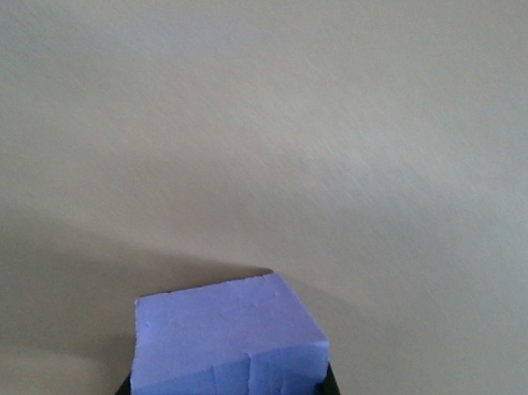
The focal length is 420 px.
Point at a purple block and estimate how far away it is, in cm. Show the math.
Position in the image: (231, 361)
Edge pixels: (131, 380), (322, 380)
Span in the image = 322 − 131 = 191 px
True span ≈ 6.0 cm
Distance from the camera = focal length × true span ÷ span in the image = 420 × 6.0 ÷ 191 = 13.2 cm
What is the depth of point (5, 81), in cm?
14.0
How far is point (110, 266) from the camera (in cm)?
16.6
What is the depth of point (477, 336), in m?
0.223
